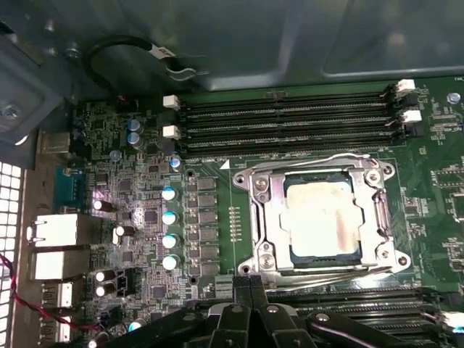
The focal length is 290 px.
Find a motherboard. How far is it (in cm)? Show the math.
Pixel: (316, 188)
Edge pixels: (255, 90), (269, 295)
Size in pixels = sqrt((269 - 255)^2 + (295 - 90)^2) = 205 px
True size ≈ 13.2 cm
Distance from the camera = focal length * true size / size in pixels = 290 * 13.2 / 205 = 18.7 cm
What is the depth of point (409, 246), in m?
0.17
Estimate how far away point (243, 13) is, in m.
0.14
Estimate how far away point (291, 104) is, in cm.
19.1
